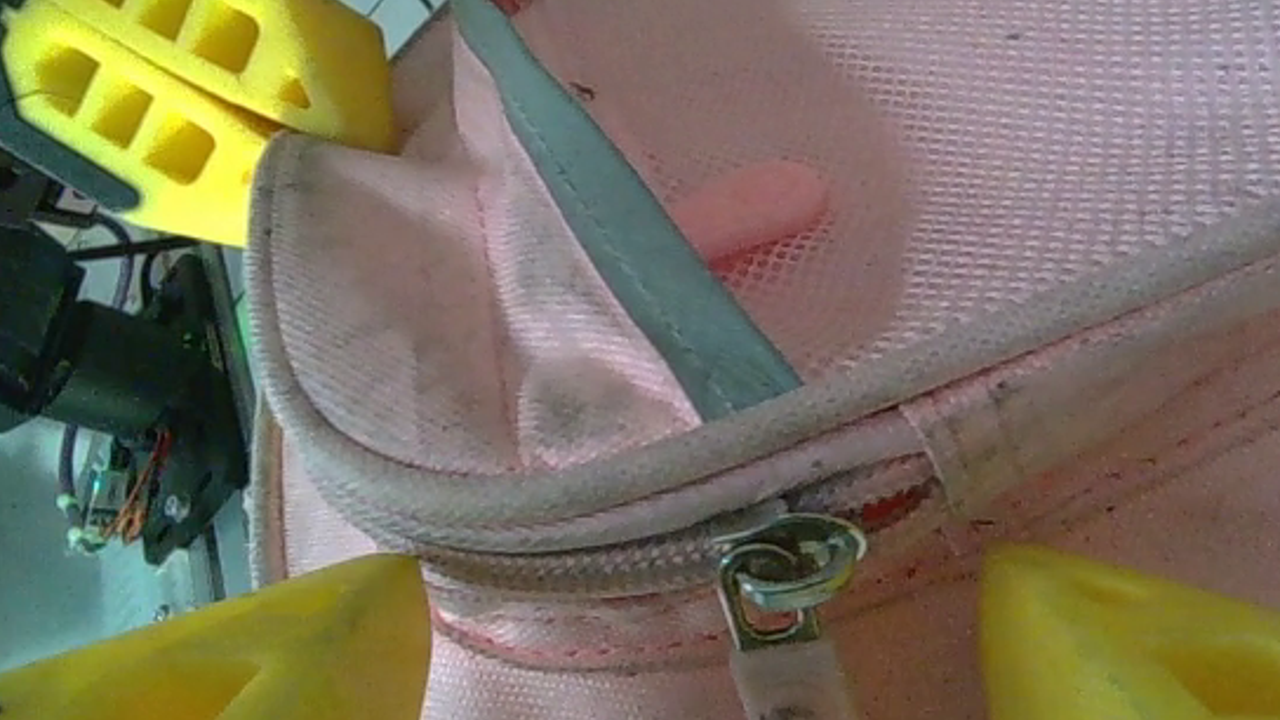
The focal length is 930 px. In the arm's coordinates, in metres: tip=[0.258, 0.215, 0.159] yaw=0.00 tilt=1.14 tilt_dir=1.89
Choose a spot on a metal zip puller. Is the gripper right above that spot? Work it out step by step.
Metal zip puller: at (794, 563)
Spot straight below the gripper: (695, 597)
Gap right in the image ≈ 0.012 m
Gap up in the image ≈ 0.002 m
Image right, in the arm's axes = (cos(yaw), sin(yaw)) = (cos(0.00), sin(0.00)) = (1.000, 0.000)
Image up, in the arm's axes = (-sin(yaw), cos(yaw)) = (0.000, 1.000)
Move = gap right × image right + gap up × image up = 0.012 × (1.000, 0.000) + 0.002 × (0.000, 1.000) = (0.012, 0.002) m
New position = tip + move = (0.258, 0.215) + (0.012, 0.002) = (0.270, 0.217) m
Distance to move = √(0.012² + 0.002²) = 0.012 m
Lined up (within 0.02 m)? 0.012 < 0.02, so yes
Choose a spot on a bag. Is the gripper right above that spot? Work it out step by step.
Bag: at (928, 184)
Spot straight below the gripper: (695, 597)
Gap right in the image ≈ 0.028 m
Gap up in the image ≈ 0.048 m
Image right, in the arm's axes = (cos(yaw), sin(yaw)) = (cos(0.00), sin(0.00)) = (1.000, 0.000)
Image up, in the arm's axes = (-sin(yaw), cos(yaw)) = (0.000, 1.000)
Move = gap right × image right + gap up × image up = 0.028 × (1.000, 0.000) + 0.048 × (0.000, 1.000) = (0.028, 0.048) m
New position = tip + move = (0.258, 0.215) + (0.028, 0.048) = (0.286, 0.263) m
Distance to move = √(0.028² + 0.048²) = 0.056 m
Lined up (within 0.02 m)? 0.056 ≥ 0.02, so no
